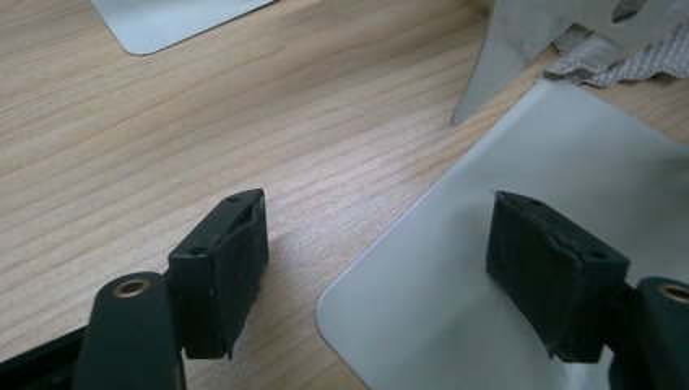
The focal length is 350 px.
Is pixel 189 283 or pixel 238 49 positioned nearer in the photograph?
pixel 189 283

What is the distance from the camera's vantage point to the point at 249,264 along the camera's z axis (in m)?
0.079

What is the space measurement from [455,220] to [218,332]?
0.260 ft

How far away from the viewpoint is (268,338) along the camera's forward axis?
96 mm

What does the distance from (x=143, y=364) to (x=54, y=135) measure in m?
0.123

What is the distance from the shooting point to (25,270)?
0.104 meters

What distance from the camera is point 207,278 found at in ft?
0.206

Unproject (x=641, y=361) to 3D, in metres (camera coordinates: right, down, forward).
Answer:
(0.048, 0.027, 0.057)

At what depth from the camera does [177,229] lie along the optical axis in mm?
111

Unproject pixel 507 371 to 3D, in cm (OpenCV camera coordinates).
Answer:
(4.3, 4.7, 9.3)

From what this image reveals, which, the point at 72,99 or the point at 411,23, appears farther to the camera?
the point at 411,23

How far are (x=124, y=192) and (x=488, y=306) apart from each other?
12.1 cm

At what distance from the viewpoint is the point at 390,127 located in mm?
133

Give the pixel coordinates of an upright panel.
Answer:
[522, 49]

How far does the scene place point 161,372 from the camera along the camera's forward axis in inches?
1.77

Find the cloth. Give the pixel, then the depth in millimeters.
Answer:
(618, 60), 148 millimeters

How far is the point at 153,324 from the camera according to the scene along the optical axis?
2.08 inches

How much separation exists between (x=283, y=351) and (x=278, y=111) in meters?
0.086

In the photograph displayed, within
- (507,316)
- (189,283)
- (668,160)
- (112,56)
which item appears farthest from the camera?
(112,56)
